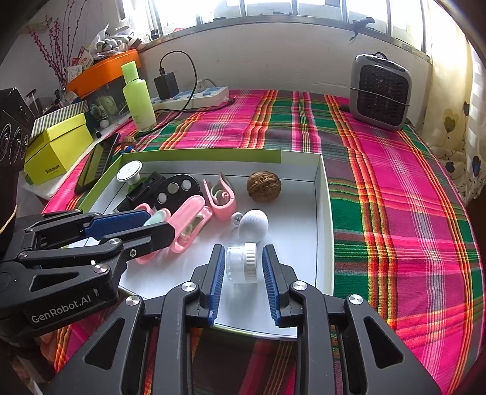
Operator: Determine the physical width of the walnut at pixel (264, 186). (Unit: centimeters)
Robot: I'd put it at 3.0 cm.
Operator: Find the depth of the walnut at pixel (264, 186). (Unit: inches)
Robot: Looks like 6.1 in.
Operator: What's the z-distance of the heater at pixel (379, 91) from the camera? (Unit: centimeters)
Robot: Depth: 20.5 cm.
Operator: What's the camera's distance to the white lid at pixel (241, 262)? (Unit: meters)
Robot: It's about 0.107 m away.
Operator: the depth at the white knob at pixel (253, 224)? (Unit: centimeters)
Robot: Maybe 13.0 cm.
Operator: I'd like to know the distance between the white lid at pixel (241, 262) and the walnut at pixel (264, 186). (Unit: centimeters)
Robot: About 7.1 cm, straight-line.
